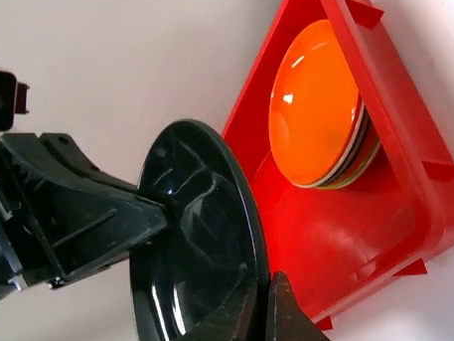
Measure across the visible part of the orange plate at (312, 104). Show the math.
Actual span ~ 15.2 cm
Edge pixels: (314, 23), (314, 185)
Span in pixels = 185 - 23 = 162 px
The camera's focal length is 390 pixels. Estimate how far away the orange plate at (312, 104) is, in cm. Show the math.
Depth = focal length * actual span / span in pixels = 390 * 15.2 / 162 = 36.6 cm
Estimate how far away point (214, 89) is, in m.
0.61
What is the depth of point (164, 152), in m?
0.21
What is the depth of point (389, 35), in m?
0.36
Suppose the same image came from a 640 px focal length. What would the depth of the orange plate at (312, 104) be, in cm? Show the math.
Depth = focal length * actual span / span in pixels = 640 * 15.2 / 162 = 60.0 cm
